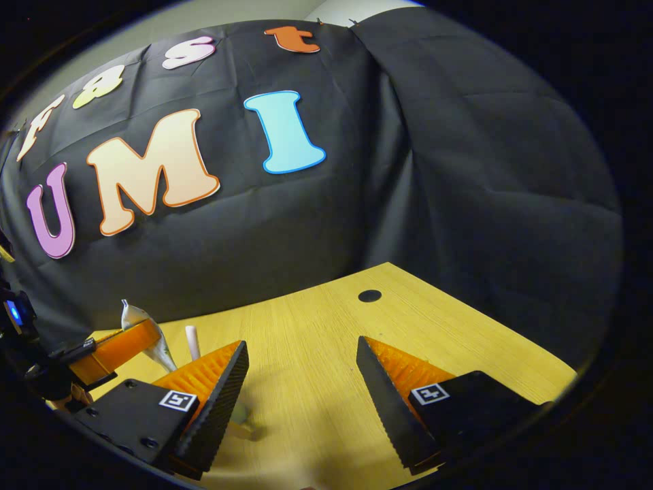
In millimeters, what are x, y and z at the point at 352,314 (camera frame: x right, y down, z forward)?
(54, 158, 417)

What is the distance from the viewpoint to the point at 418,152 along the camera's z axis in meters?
0.58

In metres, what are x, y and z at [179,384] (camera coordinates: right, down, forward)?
(-0.071, 0.081, 0.069)

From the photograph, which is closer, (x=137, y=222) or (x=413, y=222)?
(x=137, y=222)

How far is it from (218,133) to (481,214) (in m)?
0.71

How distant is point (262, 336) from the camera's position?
1.277 ft

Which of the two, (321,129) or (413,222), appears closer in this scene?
(321,129)

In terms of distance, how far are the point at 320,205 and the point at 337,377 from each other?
42.7 centimetres

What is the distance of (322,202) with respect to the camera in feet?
1.75

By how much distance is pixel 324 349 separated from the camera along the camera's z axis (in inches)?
12.95

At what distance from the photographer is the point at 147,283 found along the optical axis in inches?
16.40

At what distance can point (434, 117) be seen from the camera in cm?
47.4

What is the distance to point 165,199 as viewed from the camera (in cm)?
40.1

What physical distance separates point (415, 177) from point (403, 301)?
42.8 cm

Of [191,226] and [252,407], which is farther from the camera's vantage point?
[191,226]

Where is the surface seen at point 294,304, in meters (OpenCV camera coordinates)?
(-0.073, 0.161, 0.499)

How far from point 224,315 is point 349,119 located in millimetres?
683

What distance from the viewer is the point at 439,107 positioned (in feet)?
1.46

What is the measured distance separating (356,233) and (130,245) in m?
0.60

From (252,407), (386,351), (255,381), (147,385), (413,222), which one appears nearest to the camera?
(147,385)

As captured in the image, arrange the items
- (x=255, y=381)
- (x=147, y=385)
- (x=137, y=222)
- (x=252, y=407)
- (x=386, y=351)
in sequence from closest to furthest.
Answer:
(x=147, y=385) → (x=386, y=351) → (x=252, y=407) → (x=255, y=381) → (x=137, y=222)

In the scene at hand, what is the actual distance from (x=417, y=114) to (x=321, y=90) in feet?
0.98

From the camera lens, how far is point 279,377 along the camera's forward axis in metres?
0.27
